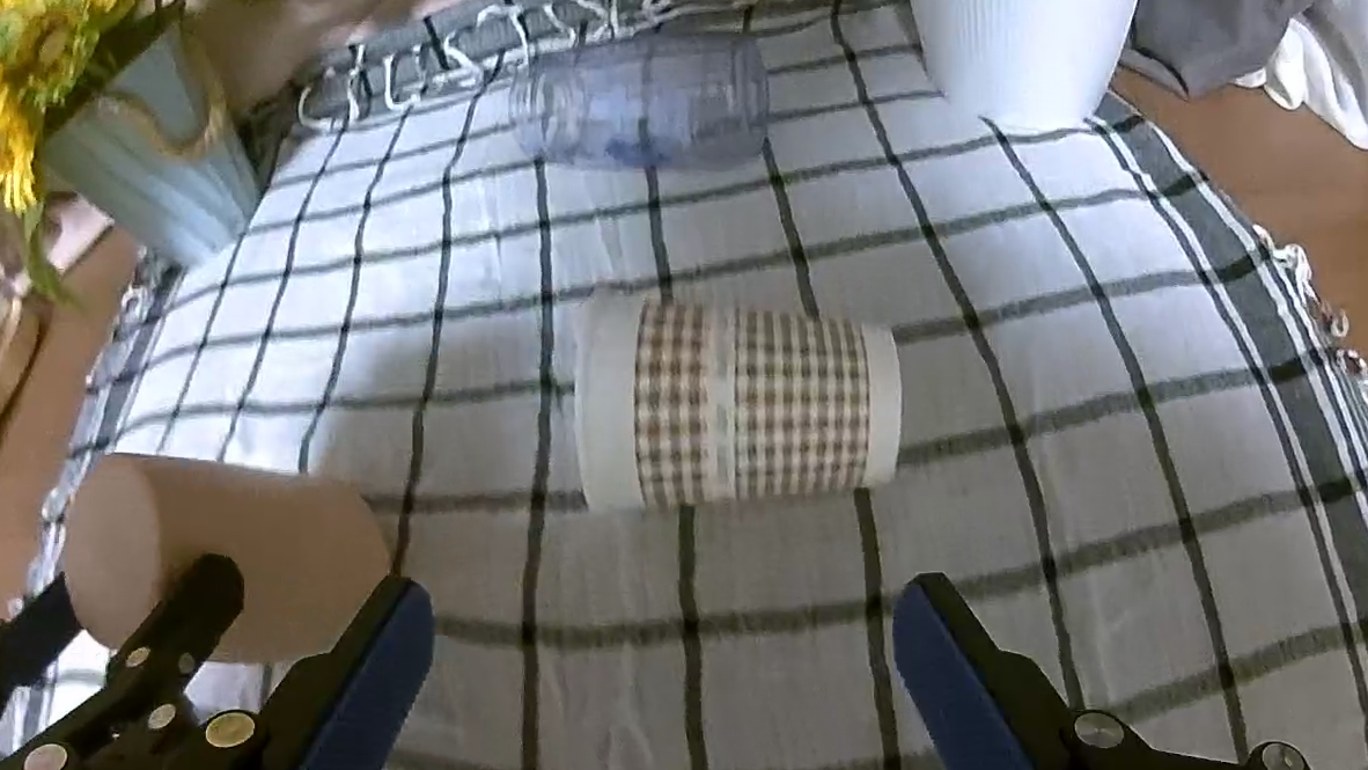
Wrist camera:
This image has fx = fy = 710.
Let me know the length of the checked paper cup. About 9.5 centimetres, I think.
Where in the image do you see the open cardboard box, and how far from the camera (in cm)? I can't spot any open cardboard box.
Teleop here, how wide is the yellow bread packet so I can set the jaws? This image doesn't seem to have a yellow bread packet in it.
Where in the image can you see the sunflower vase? (144, 167)
